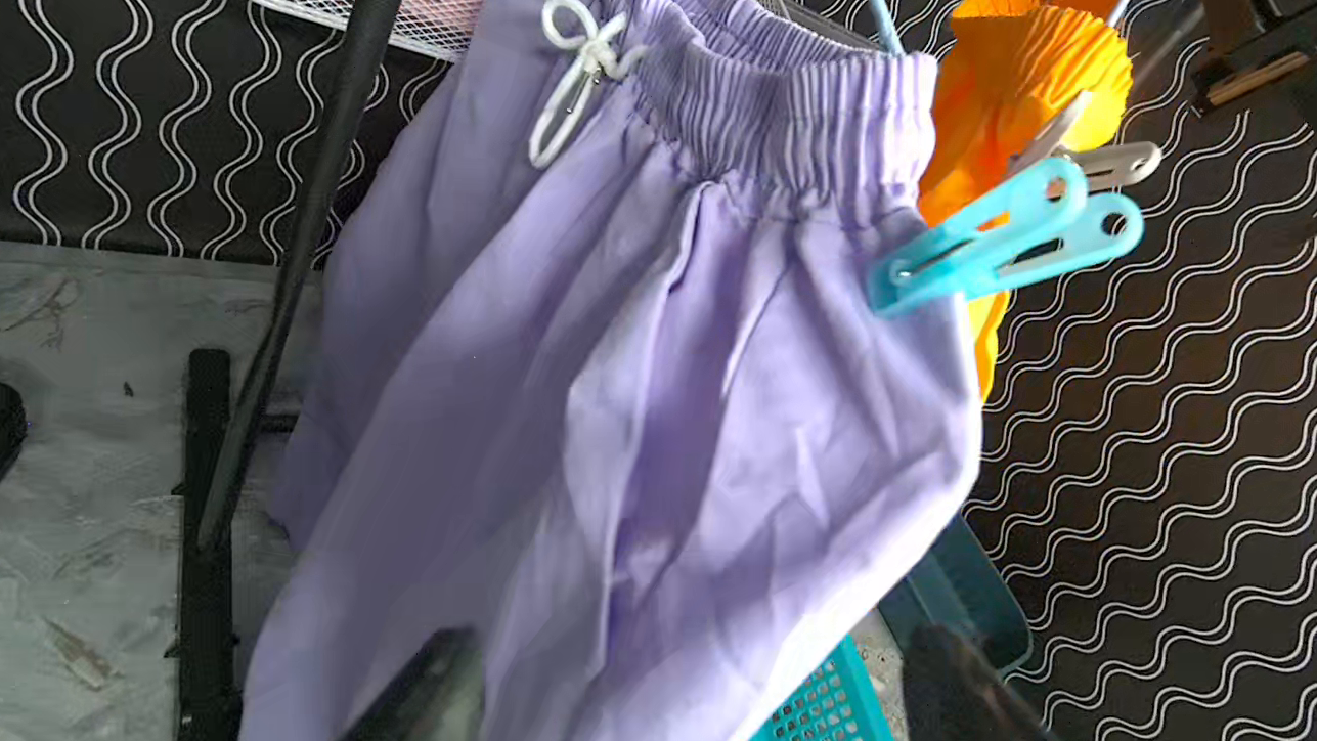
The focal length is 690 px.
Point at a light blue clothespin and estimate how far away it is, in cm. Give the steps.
Pixel: (964, 259)
Edge pixels: (987, 192), (1014, 288)
Apparent size = sqrt((1014 - 987)^2 + (288 - 192)^2) = 100 px
Real size ≈ 3.0 cm
Depth = focal length * real size / apparent size = 690 * 3.0 / 100 = 20.7 cm
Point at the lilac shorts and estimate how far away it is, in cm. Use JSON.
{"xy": [568, 294], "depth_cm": 25.1}
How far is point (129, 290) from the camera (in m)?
0.545
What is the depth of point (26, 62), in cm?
47.1
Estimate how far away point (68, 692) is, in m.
0.383
